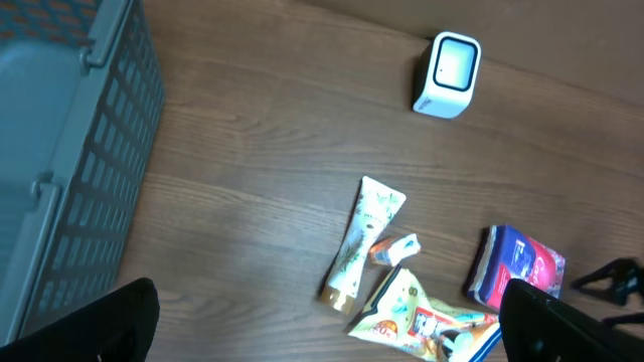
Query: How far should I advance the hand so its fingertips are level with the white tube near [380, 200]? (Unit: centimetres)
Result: About 38.7 centimetres.
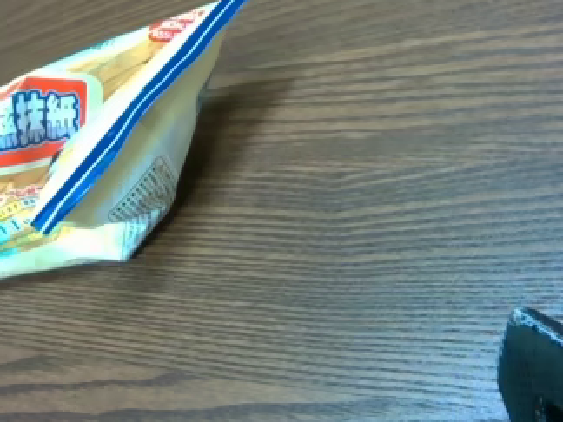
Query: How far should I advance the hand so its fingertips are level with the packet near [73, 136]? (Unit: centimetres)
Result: About 15.1 centimetres.
